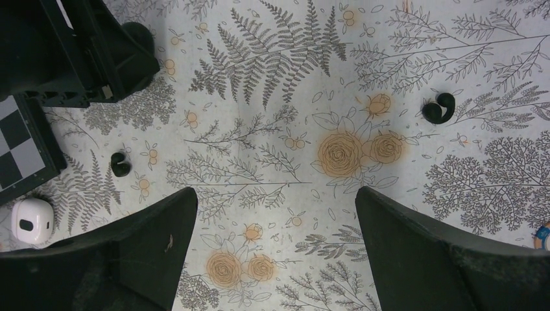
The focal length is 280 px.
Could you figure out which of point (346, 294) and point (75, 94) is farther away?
Point (346, 294) is further.
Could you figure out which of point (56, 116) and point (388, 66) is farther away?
Point (56, 116) is further.
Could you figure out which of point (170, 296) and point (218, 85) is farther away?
Point (218, 85) is further.
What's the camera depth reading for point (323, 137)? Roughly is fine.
10 inches from the camera.
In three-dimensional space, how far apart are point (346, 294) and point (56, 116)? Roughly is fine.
15 inches or so.
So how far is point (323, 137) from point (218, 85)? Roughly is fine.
Around 5 inches.
